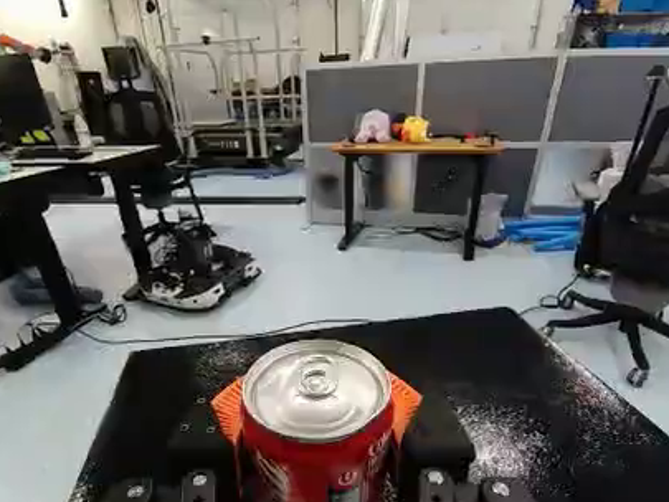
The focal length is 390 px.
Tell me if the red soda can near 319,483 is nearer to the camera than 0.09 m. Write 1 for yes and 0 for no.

0

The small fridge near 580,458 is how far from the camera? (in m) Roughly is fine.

roughly 0.3 m

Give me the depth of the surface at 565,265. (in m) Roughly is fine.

roughly 2.6 m

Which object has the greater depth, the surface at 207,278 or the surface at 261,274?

the surface at 261,274

